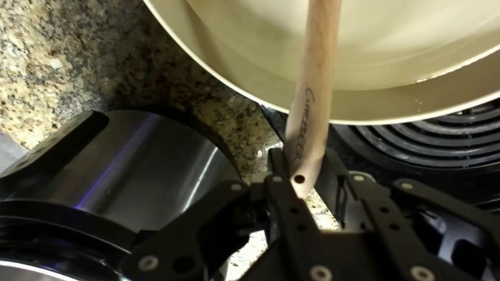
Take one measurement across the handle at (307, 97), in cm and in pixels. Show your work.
Physical size ≈ 1.9 cm
Edges: (295, 95), (331, 101)
Size in the image = √((331 - 295)² + (101 - 95)²) = 36 px
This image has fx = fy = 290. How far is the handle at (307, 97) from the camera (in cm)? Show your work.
Depth = focal length · physical size / size in the image = 290 · 1.9 / 36 = 15.3 cm
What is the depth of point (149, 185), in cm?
24.9
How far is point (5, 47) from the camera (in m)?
0.35
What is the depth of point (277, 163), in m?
0.15
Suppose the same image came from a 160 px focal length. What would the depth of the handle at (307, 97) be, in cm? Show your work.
Depth = focal length · physical size / size in the image = 160 · 1.9 / 36 = 8.4 cm
